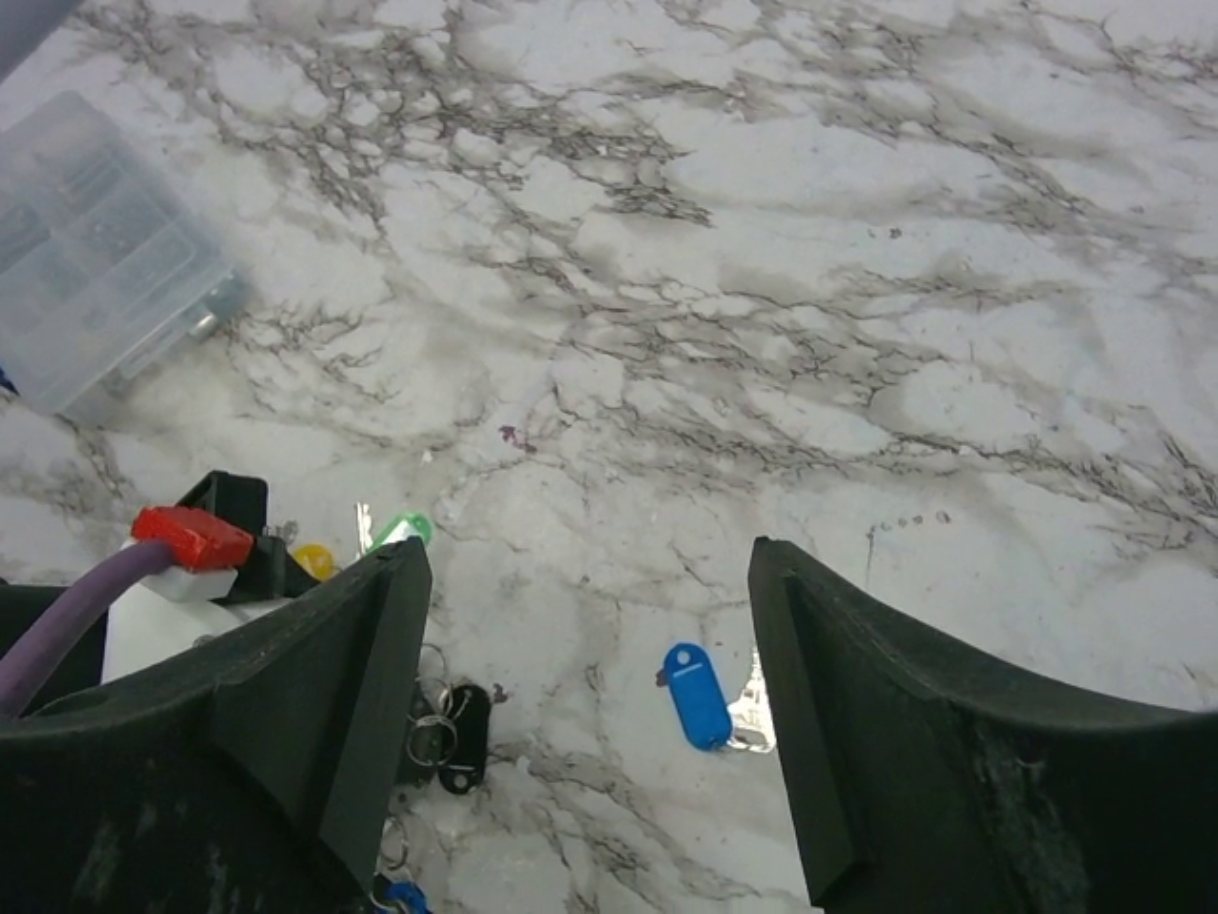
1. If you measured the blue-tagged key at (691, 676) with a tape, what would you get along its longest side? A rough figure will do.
It's 2 inches long.
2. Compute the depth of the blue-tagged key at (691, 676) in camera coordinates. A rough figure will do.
Approximately 14 inches.
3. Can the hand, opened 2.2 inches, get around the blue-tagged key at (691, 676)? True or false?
true
